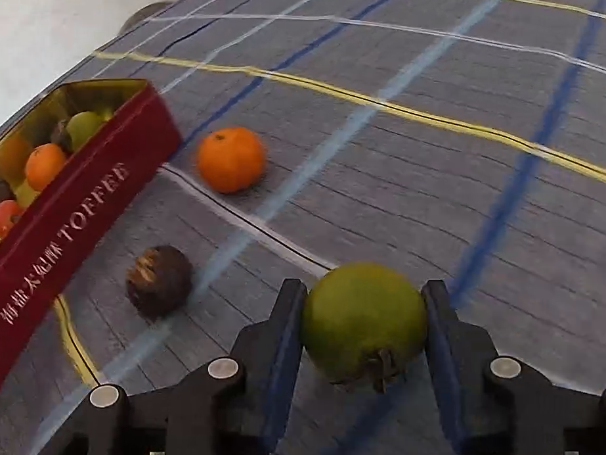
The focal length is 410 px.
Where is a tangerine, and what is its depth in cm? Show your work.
Location: (232, 155)
Opposite edges: (231, 127), (231, 192)
Span in pixels = 192 - 127 = 65 px
Physical span ~ 3.4 cm
Depth = focal length * physical span / span in pixels = 410 * 3.4 / 65 = 21.4 cm
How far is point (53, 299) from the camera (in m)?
0.178
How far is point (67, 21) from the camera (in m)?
1.235
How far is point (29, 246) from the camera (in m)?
0.162
